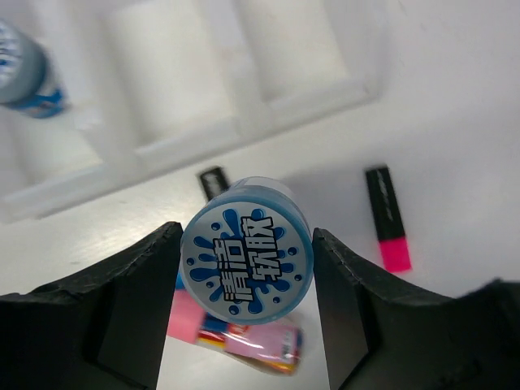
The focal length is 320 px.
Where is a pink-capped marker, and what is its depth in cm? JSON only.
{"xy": [392, 243], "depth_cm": 30.4}
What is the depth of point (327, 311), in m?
0.11
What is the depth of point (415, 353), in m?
0.06
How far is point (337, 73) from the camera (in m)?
0.32
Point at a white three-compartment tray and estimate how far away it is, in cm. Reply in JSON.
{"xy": [172, 83], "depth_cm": 31.3}
